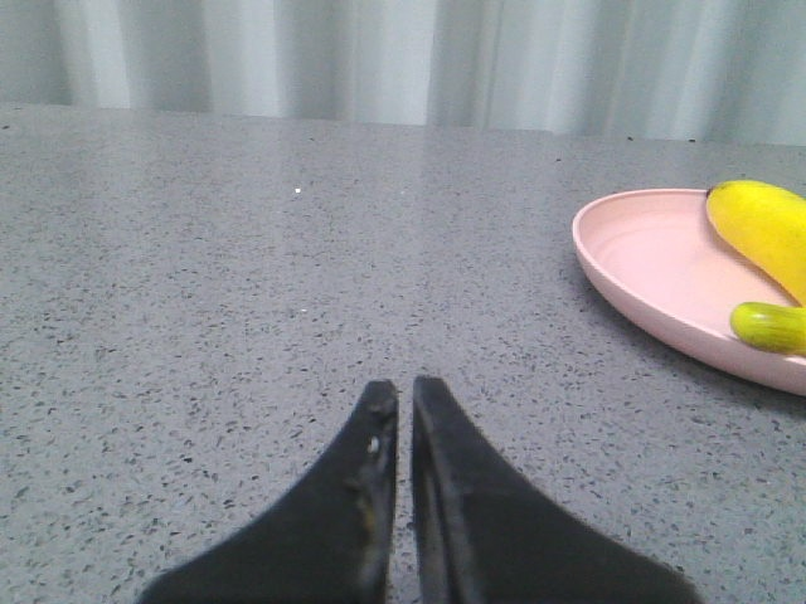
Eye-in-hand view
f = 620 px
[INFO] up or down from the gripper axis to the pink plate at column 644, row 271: down
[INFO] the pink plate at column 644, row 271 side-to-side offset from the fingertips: 13.3 cm right
